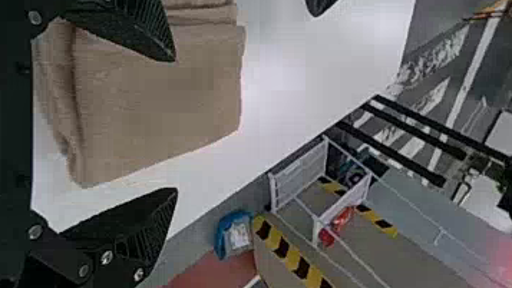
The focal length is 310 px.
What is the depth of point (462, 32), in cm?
369.0
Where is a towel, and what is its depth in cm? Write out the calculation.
Pixel: (135, 109)
Opposite edges: (42, 109), (244, 35)
Size in pixels = √((244 - 42)² + (109 - 35)²) = 215 px
Real size ≈ 19.4 cm
Depth = focal length × real size / size in pixels = 310 × 19.4 / 215 = 28.0 cm
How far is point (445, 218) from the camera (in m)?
2.270
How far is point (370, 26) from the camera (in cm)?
59.2
